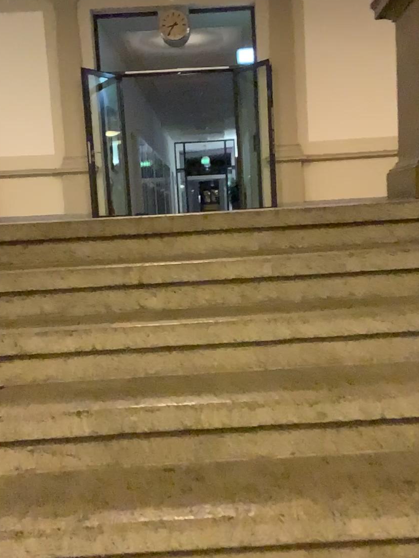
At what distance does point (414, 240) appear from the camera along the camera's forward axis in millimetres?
2729

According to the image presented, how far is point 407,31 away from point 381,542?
2.28 meters

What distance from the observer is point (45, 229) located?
2945 mm

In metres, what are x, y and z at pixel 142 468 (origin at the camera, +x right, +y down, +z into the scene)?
(-0.16, 0.45, 1.86)

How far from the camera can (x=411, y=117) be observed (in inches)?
131

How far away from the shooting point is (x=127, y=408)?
1.96 m

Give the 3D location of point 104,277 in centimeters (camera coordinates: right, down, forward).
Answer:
(-34, 0, 257)

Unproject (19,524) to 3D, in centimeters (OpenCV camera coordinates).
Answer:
(-39, 50, 162)

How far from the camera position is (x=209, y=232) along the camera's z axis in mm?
2842

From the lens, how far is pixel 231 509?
163 centimetres

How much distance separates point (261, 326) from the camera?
7.63 ft

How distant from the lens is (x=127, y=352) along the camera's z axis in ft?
7.32

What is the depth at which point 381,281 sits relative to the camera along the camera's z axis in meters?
2.51

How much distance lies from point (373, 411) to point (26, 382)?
918mm

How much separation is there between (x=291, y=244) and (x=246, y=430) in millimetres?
1013
